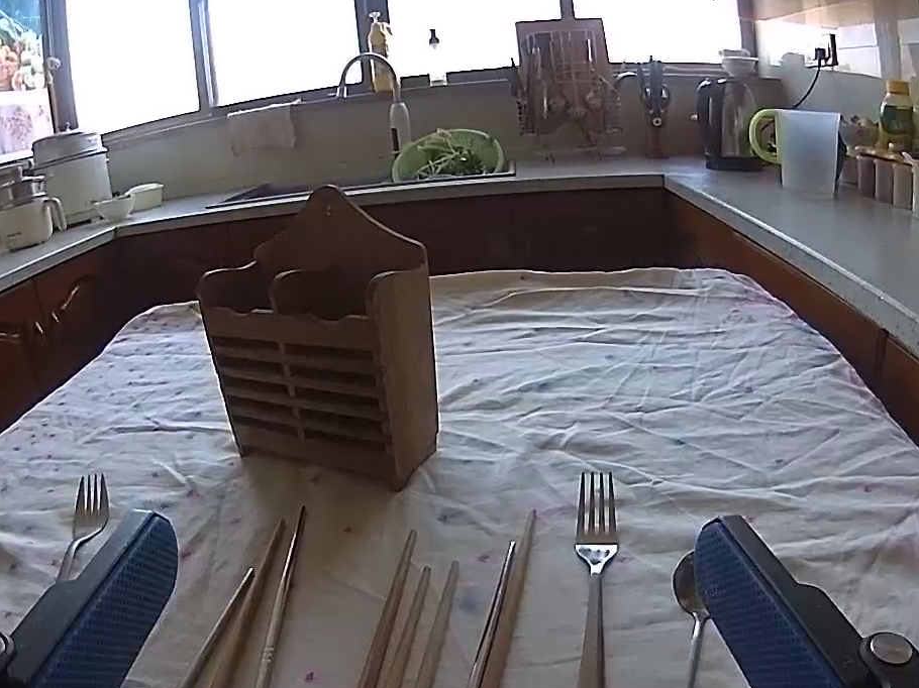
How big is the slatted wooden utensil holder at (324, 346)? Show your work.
Actual size ≈ 18.8 cm
Edge pixels: (308, 197), (325, 468)
Size in pixels = sqrt((325 - 308)^2 + (468 - 197)^2) = 272 px
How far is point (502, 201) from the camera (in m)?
1.397
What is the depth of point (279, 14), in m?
1.996
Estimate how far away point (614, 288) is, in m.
0.686
